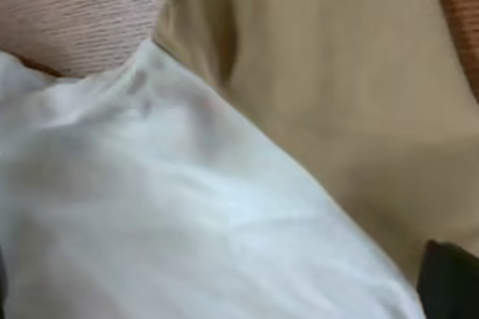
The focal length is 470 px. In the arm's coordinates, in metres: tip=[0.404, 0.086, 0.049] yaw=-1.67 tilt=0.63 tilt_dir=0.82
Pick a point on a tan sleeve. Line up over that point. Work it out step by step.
Tan sleeve: at (347, 79)
Going straight down, the gripper lands at: (316, 196)
Error right in the picture ≈ 0.009 m
Error up in the picture ≈ 0.035 m
Picture right, in the arm's axes = (cos(yaw), sin(yaw)) = (cos(-1.67), sin(-1.67)) = (-0.099, -0.995)
Picture up, in the arm's axes = (-sin(yaw), cos(yaw)) = (0.995, -0.099)
Move = error right × picture right + error up × picture up = 0.009 × (-0.099, -0.995) + 0.035 × (0.995, -0.099) = (0.034, -0.012) m
Target = tip + move = (0.404, 0.086) + (0.034, -0.012) = (0.438, 0.074) m
Distance to move = √(0.034² + (-0.012)²) = 0.036 m
Lined up before the move (within 0.02 m)? 0.036 ≥ 0.02, so no
